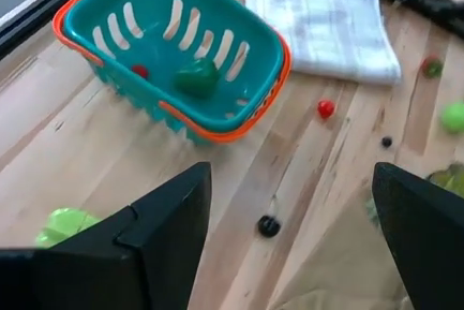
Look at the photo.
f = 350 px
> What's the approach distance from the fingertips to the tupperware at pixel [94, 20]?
12.4in.
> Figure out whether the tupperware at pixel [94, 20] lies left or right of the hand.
Left.
